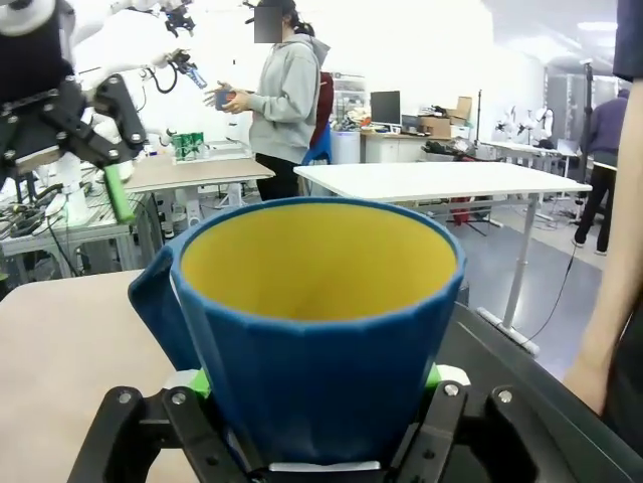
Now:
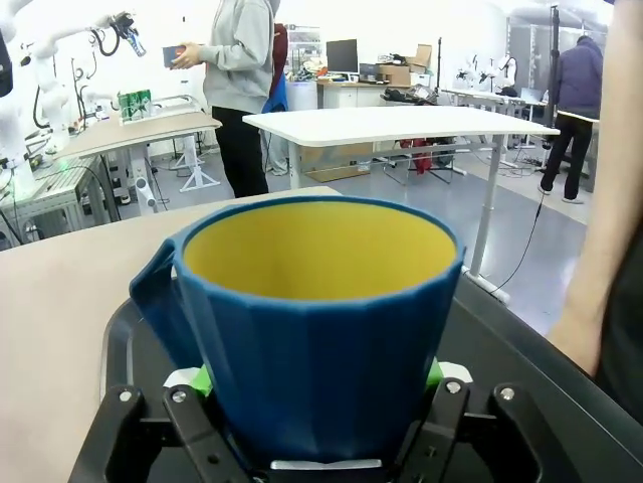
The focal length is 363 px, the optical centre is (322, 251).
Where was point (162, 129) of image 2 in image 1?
[214, 173]
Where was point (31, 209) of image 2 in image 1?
[83, 236]
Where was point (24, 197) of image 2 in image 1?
[77, 223]
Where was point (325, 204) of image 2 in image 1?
moved
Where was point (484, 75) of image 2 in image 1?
[522, 127]
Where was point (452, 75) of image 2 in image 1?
[491, 127]
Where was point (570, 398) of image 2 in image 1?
[573, 425]
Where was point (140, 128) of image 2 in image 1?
[192, 169]
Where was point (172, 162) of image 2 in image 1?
[216, 201]
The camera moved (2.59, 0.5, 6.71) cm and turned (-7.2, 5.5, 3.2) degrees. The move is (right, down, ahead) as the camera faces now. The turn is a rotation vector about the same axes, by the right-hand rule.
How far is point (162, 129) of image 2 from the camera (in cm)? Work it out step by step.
Match in image 1: (214, 173)
Lens distortion: too large to triangulate
Depth by eye: about 116.0 cm
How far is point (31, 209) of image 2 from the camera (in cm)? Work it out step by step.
Match in image 1: (83, 236)
Lens distortion: too large to triangulate
Depth by eye: about 101.0 cm
